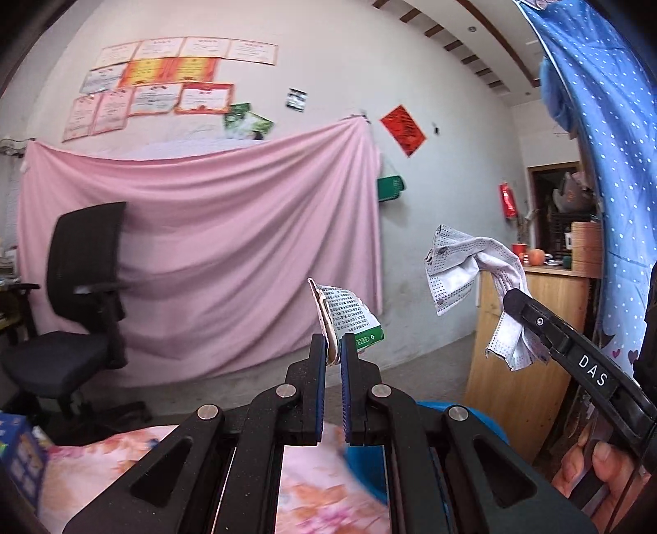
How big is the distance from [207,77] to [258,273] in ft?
3.545

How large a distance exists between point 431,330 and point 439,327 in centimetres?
10.4

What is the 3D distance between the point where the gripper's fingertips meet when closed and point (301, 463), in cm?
24.9

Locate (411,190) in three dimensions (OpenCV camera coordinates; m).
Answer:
(0.544, -0.569, 1.543)

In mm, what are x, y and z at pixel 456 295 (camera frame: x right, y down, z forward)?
(92, 14, 165)

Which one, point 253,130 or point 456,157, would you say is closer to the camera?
point 253,130

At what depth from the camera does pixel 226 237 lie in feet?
3.240

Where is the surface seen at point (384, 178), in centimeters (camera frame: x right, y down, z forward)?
(30.2, -53.8, 129.2)

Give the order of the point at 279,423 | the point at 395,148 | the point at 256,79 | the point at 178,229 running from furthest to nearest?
1. the point at 395,148
2. the point at 256,79
3. the point at 178,229
4. the point at 279,423

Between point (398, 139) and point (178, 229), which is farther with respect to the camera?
point (398, 139)

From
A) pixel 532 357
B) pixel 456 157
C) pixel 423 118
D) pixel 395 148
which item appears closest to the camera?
pixel 532 357

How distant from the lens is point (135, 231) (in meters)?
0.801

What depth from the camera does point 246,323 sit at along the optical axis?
104.2 centimetres

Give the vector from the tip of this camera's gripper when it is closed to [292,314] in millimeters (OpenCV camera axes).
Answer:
(-167, 135, 1006)

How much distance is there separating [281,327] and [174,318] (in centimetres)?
48.5

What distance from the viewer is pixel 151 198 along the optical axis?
80.2 centimetres

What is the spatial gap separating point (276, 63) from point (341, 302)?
61.05 inches

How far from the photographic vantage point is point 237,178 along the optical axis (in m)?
0.985

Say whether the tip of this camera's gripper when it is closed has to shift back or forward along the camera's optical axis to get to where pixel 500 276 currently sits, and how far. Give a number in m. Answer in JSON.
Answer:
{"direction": "forward", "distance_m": 0.032}

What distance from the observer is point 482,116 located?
6.966 feet

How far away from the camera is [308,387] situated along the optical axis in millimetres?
79

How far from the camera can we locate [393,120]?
144.7cm

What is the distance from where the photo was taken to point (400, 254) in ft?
4.996

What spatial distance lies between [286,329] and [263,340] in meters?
0.120

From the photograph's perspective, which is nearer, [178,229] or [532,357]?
[532,357]

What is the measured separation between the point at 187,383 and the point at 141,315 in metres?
0.394

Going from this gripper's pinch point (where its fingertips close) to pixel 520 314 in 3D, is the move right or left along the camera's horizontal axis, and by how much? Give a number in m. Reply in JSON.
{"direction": "right", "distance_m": 0.128}
